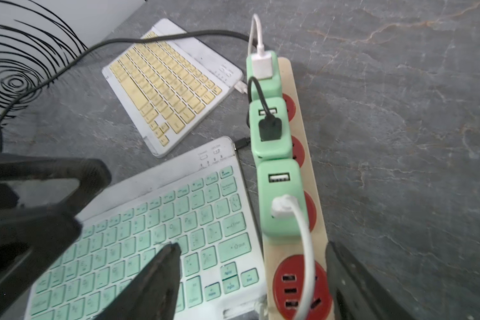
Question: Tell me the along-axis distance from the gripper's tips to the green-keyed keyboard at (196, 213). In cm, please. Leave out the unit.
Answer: 9

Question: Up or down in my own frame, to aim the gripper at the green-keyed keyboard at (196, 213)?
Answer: down

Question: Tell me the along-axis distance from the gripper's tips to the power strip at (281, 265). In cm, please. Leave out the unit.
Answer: 3

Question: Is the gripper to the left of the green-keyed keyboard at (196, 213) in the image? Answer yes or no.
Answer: No.

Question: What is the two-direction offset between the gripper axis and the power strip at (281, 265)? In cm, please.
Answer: right by 2, down by 5

